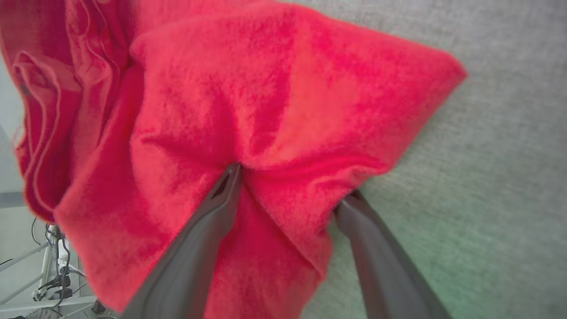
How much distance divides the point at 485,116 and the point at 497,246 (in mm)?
42

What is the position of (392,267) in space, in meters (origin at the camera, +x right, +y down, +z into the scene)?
(0.031, 0.031, 0.060)

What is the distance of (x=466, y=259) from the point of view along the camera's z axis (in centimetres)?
7.0

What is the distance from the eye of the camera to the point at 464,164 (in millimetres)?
69

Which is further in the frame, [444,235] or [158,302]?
[444,235]

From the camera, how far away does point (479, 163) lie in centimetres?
6.7

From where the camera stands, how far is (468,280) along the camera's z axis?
70mm

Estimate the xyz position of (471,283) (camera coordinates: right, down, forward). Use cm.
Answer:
(6.5, 4.3, 7.0)

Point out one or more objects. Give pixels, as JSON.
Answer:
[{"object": "garment", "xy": [287, 88]}]

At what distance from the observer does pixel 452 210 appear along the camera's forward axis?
0.072 metres

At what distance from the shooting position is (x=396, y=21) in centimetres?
7.6

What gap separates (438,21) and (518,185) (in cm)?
5.8

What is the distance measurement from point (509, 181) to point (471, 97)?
0.029 metres

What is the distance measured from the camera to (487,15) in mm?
65

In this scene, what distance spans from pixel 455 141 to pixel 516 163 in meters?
0.018

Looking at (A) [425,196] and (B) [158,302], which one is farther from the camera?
(A) [425,196]

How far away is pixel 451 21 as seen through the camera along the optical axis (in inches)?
2.71
